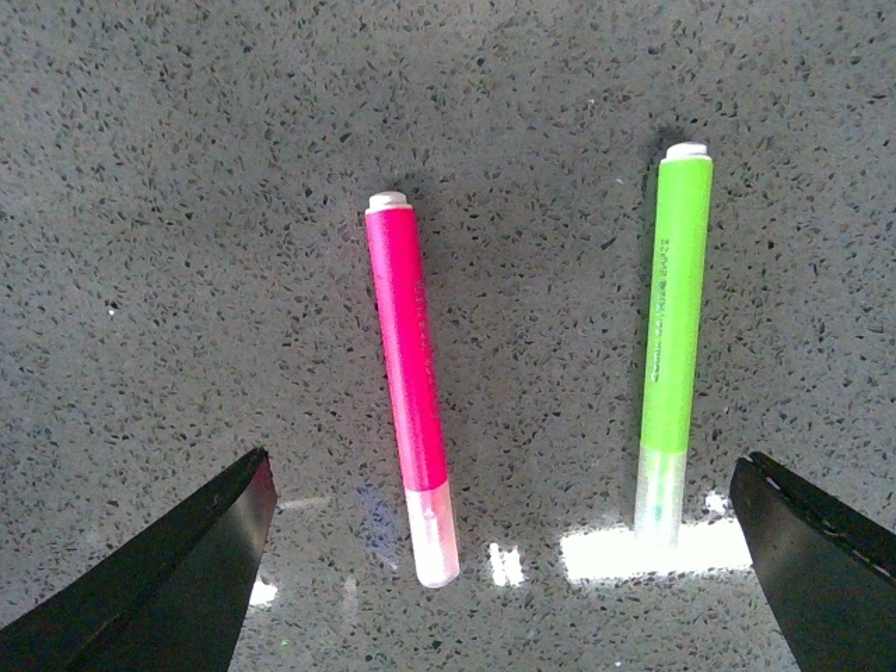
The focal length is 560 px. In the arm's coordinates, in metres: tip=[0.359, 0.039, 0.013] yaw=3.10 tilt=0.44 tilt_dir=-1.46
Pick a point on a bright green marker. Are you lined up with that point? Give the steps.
Bright green marker: pixel (671, 352)
Where the gripper would land: (489, 384)
Offset right in the picture ≈ 0.056 m
Offset up in the picture ≈ 0.013 m
Picture right, in the arm's axes = (cos(yaw), sin(yaw)) = (cos(3.10), sin(3.10)) = (-0.999, 0.042)
Picture up, in the arm's axes = (-sin(yaw), cos(yaw)) = (-0.042, -0.999)
Move = offset right × picture right + offset up × picture up = 0.056 × (-0.999, 0.042) + 0.013 × (-0.042, -0.999) = (-0.056, -0.011) m
Goal = tip + move = (0.359, 0.039) + (-0.056, -0.011) = (0.303, 0.028) m
Length of the move = √((-0.056)² + (-0.011)²) = 0.057 m
Lined up (within 0.02 m)? 0.057 ≥ 0.02, so no
